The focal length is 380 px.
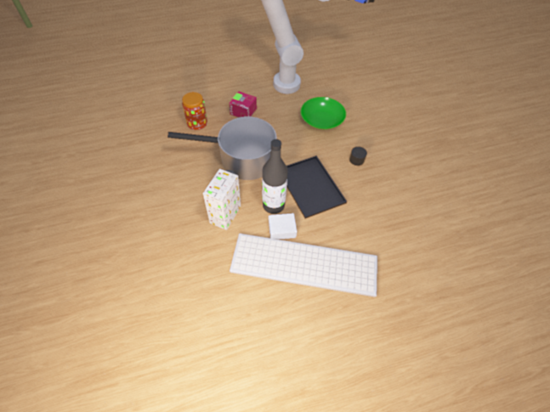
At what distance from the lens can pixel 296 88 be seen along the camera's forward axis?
1578 mm

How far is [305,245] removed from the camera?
1.17 metres

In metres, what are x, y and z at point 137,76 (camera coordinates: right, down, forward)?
(-0.599, -0.565, 1.629)

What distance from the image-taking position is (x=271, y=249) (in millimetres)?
1158

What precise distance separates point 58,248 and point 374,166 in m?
1.09

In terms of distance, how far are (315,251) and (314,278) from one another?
3.53 inches

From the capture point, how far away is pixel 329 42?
180.1 cm

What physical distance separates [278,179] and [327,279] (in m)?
0.33

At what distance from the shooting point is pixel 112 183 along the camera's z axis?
130.3cm

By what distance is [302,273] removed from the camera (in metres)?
1.12

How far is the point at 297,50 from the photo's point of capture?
143.3 cm

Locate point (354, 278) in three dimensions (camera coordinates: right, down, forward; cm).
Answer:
(23.3, 21.4, 111.3)

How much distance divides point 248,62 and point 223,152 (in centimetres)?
65.1

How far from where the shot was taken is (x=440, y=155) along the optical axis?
4.634 feet

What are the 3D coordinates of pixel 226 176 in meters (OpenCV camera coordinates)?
(-0.144, -0.088, 1.121)

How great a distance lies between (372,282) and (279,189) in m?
0.39

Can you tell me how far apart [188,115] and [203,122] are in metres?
0.07

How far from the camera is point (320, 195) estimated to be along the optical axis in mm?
1293
